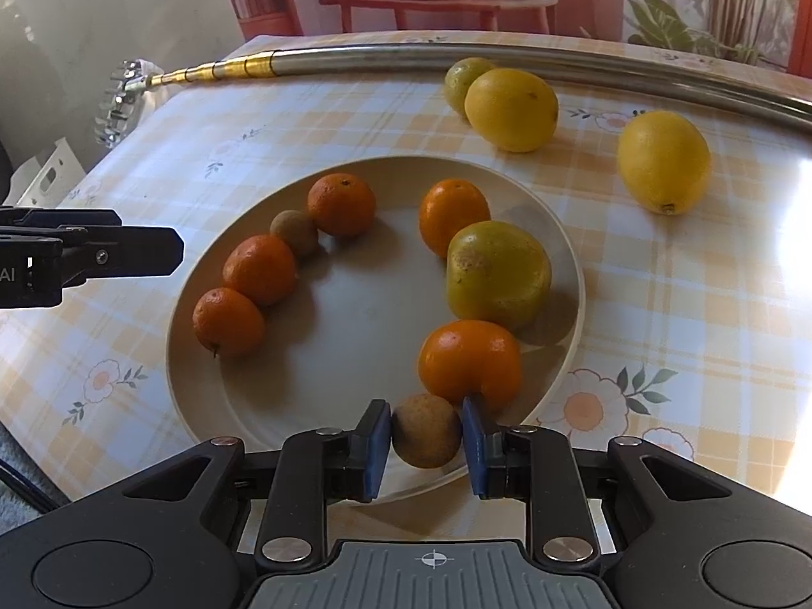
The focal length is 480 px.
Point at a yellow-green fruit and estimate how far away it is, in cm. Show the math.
Pixel: (498, 268)
Endpoints: (447, 263), (550, 284)
Size in pixels = √((550 − 447)² + (284 − 263)²) = 105 px
Real size ≈ 4.2 cm
Distance from the camera = focal length × real size / size in pixels = 480 × 4.2 / 105 = 19.2 cm
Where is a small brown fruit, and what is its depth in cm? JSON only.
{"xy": [427, 426], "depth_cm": 11.6}
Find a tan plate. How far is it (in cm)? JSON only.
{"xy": [342, 346], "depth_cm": 22.1}
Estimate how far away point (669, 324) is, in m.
0.205
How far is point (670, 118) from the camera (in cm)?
22.3
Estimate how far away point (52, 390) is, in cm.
23.5
